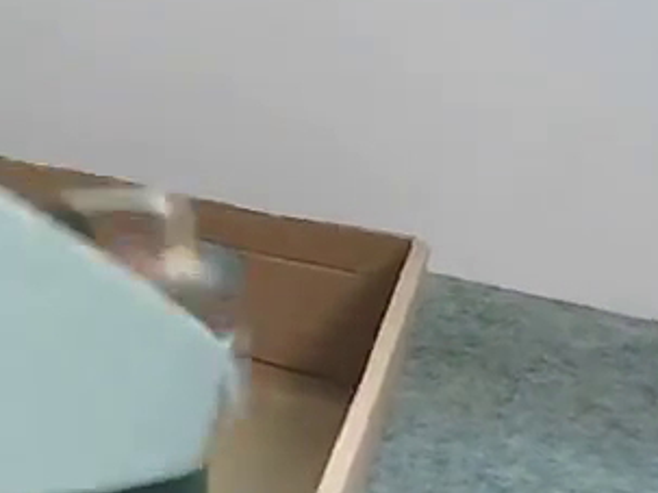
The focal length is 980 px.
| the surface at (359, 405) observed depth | 262 millimetres |
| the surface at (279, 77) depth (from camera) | 451 millimetres |
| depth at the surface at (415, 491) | 335 millimetres |
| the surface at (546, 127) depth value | 434 millimetres |
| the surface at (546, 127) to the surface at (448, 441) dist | 150 millimetres |
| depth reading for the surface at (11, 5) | 468 millimetres |
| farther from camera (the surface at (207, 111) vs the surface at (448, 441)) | The surface at (207, 111) |
